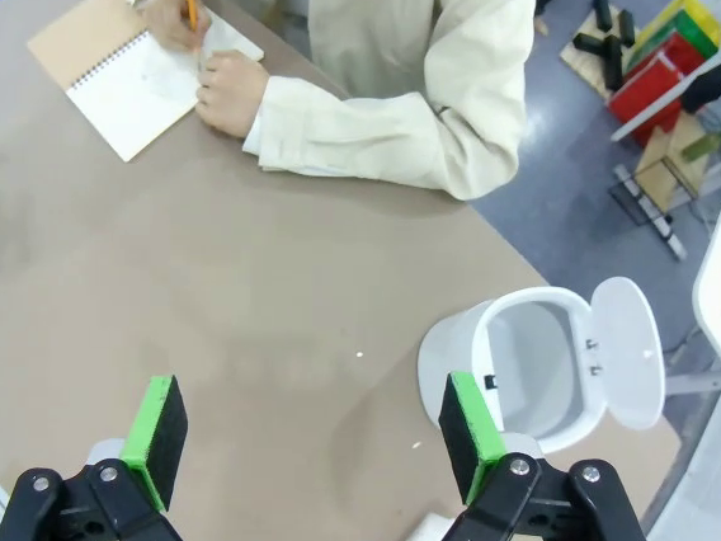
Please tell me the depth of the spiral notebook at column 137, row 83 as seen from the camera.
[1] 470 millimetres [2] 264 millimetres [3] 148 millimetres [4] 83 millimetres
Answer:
[1] 470 millimetres
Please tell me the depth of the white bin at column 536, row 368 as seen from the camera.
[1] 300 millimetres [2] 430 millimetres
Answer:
[2] 430 millimetres
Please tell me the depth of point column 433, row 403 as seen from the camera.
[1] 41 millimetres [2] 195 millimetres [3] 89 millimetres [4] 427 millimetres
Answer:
[4] 427 millimetres
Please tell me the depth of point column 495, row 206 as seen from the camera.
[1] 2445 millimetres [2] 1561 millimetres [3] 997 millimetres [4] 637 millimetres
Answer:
[2] 1561 millimetres
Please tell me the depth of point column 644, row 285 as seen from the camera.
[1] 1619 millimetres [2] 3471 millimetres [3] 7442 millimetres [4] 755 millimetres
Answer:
[1] 1619 millimetres
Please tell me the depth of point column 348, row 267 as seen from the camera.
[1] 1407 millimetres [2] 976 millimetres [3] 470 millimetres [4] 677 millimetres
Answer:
[3] 470 millimetres
